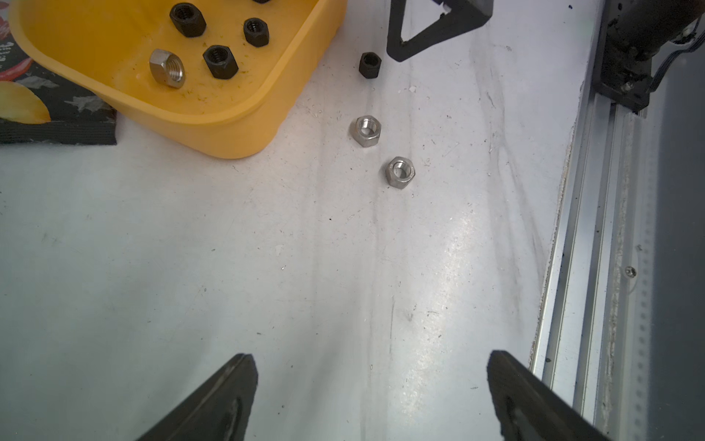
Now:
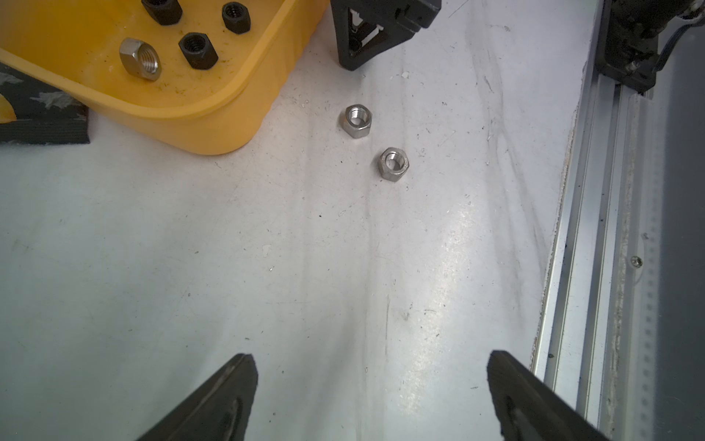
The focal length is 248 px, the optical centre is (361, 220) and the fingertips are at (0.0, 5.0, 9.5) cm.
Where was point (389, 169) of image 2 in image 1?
[396, 176]
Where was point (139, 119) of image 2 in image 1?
[164, 123]
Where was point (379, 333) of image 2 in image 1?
[384, 332]
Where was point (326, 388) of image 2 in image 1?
[332, 383]
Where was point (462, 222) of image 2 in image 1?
[465, 229]
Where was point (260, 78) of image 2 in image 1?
[280, 88]
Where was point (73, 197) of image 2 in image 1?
[100, 194]
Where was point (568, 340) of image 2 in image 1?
[565, 346]
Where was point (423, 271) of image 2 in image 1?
[427, 275]
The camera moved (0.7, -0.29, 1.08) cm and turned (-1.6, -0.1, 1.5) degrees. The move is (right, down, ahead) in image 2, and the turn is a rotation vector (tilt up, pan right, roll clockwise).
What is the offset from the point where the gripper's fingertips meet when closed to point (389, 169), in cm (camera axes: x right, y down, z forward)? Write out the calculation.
Match in image 1: (396, 176)
Lens distortion: small
With the camera's turn undone = (396, 176) rotated by (1.6, 0.1, -1.5) degrees = (395, 168)
Disparity in x = 395 - 389 = 6 px, too small to triangulate
Depth ≈ 20.3 cm
Right of the camera ≈ 2.3 cm
Down from the camera ≈ -3.9 cm
From the fingertips = (right, down, depth) - fingertips = (2.3, -3.9, 20.3) - (0.0, 5.0, 9.5) = (2.3, -8.9, 10.8) cm
Between the fingers? no
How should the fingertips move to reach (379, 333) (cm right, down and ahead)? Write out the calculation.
Match in image 1: (384, 332)
Lens distortion: small
With the camera's turn undone = (384, 332) rotated by (1.6, 0.1, -1.5) degrees = (387, 323)
Disparity in y = 323 - 333 = -10 px
Pixels from centre = 323 - 220 = 103 px
Depth = (focal length * move down - pixels from centre * move ahead) / disparity = (248 * (-0.29) - 103 * 1.08) / (-10) = (-71.92 - 111.24) / (-10) = -183.16 / (-10) = 18.3 cm
Right of the camera ≈ 1.3 cm
Down from the camera ≈ 7.8 cm
From the fingertips = (right, down, depth) - fingertips = (1.3, 7.8, 18.3) - (0.0, 5.0, 9.5) = (1.3, 2.8, 8.8) cm
Between the fingers? no
